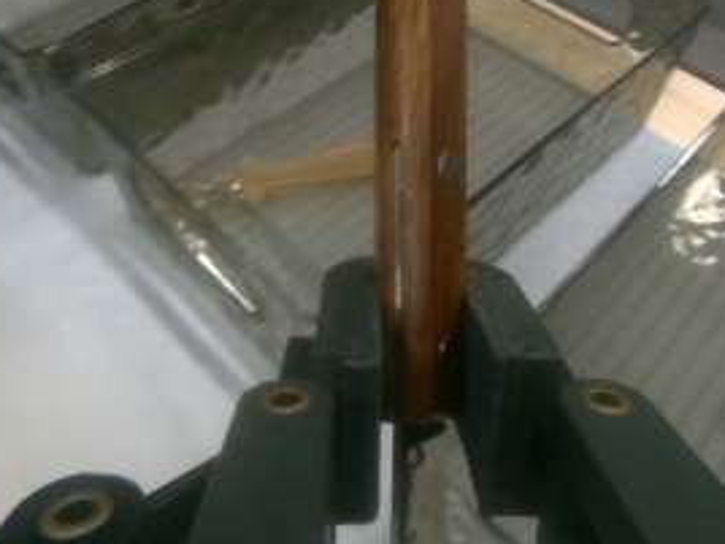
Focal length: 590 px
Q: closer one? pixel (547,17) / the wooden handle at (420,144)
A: wooden handle at (420,144)
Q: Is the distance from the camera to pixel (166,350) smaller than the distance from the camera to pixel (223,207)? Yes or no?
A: yes
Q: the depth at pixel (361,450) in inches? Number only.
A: 2.9
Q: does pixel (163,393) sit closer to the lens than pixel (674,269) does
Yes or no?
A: yes
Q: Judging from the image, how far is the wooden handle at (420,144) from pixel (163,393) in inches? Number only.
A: 7.6
